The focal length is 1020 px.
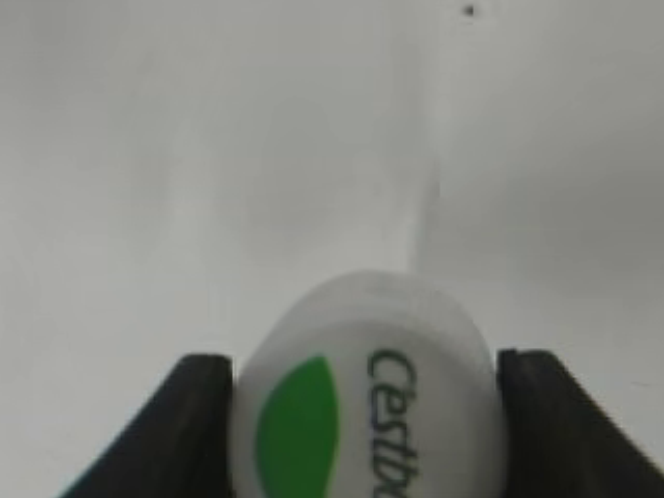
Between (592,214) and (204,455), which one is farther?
(592,214)

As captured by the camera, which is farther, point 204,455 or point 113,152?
point 113,152

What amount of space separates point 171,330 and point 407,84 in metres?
0.050

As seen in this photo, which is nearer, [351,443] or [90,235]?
[351,443]

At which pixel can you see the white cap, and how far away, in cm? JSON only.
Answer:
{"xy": [372, 461], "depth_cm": 10.0}

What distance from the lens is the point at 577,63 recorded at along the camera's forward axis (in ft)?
0.446

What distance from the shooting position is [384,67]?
13.9 centimetres

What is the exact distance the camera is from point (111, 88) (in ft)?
0.473

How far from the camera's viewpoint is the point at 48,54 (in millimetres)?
144

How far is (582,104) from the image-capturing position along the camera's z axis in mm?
137

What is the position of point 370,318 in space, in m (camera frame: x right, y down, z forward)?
(0.004, 0.007, 0.099)

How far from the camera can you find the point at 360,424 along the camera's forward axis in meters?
0.100

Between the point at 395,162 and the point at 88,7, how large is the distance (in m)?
0.048

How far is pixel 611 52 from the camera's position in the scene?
5.33 inches

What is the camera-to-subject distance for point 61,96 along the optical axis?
0.476 ft

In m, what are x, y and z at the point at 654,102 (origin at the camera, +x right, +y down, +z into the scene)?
(0.044, -0.020, 0.136)

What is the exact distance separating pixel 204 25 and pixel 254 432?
64 millimetres

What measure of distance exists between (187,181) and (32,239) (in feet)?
0.080
